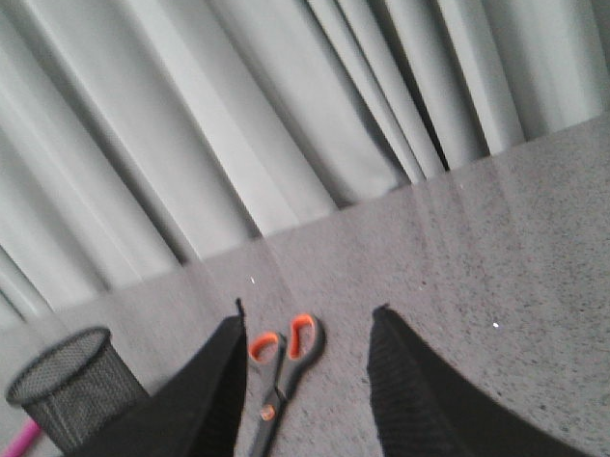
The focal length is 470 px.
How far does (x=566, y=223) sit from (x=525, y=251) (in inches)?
1.91

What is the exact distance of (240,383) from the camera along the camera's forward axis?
0.092 m

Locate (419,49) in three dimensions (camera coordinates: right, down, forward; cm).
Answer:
(15.3, -23.9, 62.8)

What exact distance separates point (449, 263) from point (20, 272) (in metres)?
0.755

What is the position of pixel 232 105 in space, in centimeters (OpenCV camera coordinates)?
(-10.2, -17.2, 65.8)

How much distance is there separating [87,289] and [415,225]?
0.597 metres

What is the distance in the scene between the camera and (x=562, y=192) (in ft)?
1.558

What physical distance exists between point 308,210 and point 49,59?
1.445 feet

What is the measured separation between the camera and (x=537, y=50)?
60.4 cm

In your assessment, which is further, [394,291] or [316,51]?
[316,51]

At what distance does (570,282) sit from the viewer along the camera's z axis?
0.358 meters

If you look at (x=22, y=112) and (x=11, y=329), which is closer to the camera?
(x=22, y=112)

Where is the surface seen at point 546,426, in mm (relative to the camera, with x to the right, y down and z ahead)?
(136, 112, 269)

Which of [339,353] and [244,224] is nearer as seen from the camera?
[339,353]

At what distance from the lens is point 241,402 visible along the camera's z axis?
7.6 centimetres

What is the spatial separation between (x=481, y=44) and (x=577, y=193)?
0.256 meters

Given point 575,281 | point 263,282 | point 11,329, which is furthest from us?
point 11,329

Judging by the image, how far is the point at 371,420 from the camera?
0.069 metres

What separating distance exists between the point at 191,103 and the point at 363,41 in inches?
10.08

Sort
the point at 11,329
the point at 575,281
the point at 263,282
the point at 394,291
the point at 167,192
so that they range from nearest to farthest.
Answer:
1. the point at 575,281
2. the point at 394,291
3. the point at 263,282
4. the point at 167,192
5. the point at 11,329

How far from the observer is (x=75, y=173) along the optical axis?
0.727m

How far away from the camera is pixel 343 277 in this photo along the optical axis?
52.3 cm

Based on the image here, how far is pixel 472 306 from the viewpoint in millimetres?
384
